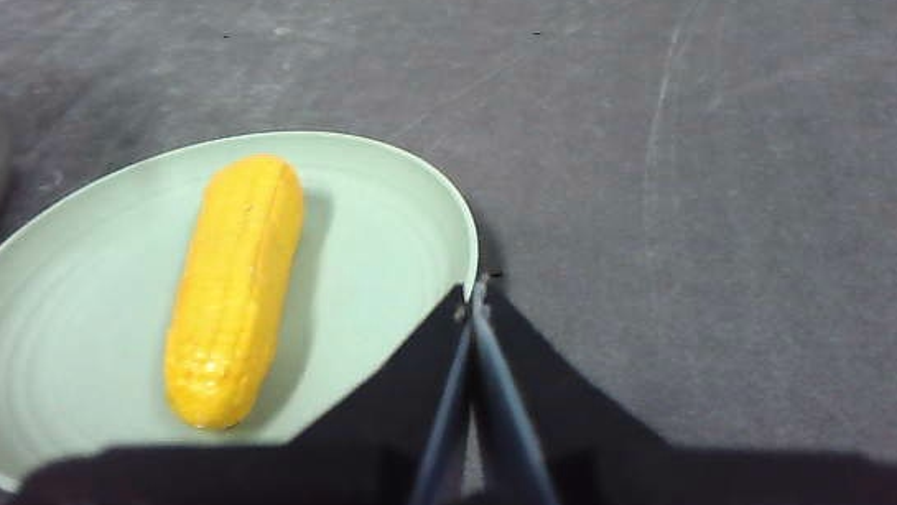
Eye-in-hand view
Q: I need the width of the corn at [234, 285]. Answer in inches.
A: 1.5
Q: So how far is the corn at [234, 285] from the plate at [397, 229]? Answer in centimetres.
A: 8.6
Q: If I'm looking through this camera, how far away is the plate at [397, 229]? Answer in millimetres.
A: 329
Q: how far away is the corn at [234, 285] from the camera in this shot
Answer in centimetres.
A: 26.0
